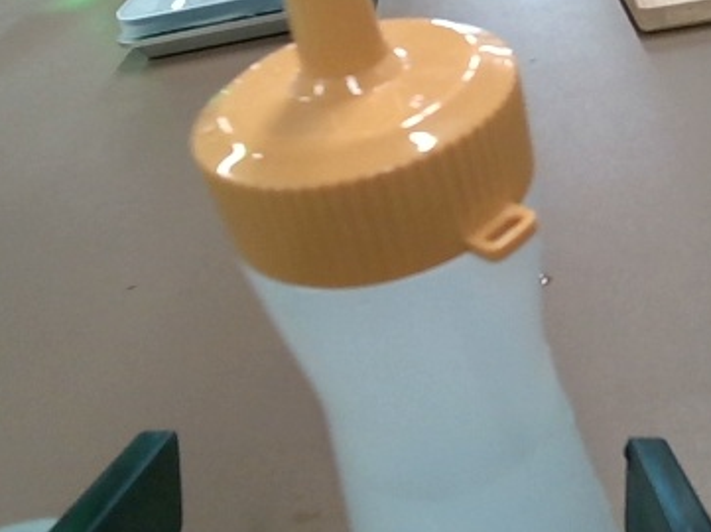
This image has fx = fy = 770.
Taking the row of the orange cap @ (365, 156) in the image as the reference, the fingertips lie below it.
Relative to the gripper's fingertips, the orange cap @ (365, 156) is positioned 2 mm left, 69 mm up and 54 mm back.
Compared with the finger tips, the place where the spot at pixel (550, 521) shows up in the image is lower.
